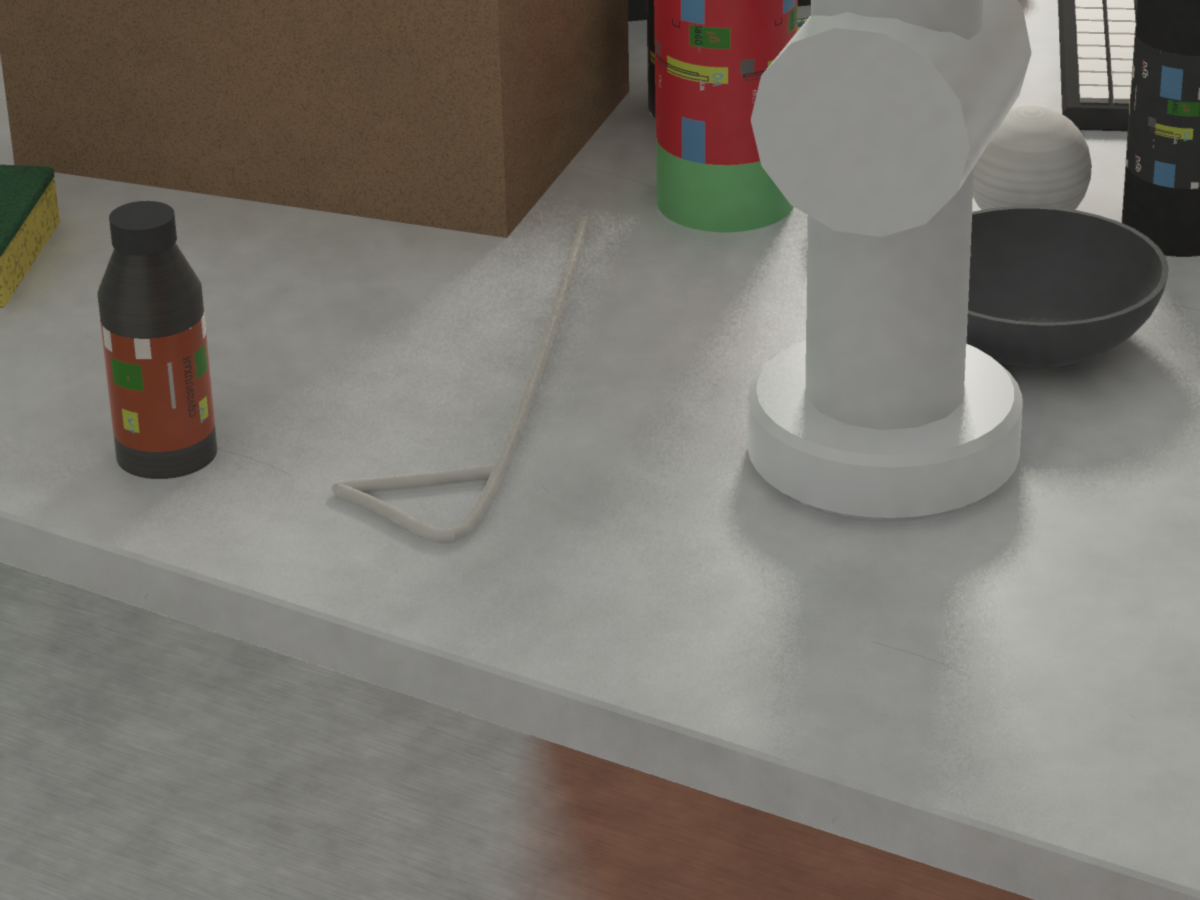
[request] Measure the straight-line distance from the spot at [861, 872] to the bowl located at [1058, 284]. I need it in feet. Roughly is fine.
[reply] 3
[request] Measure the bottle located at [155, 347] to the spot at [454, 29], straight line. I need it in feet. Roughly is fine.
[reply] 1
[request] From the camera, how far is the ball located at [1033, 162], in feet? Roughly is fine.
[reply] 5
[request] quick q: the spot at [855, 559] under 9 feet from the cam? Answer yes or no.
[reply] Yes.
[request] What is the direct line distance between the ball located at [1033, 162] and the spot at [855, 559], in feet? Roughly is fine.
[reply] 1
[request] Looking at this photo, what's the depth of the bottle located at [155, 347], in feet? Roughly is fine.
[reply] 5
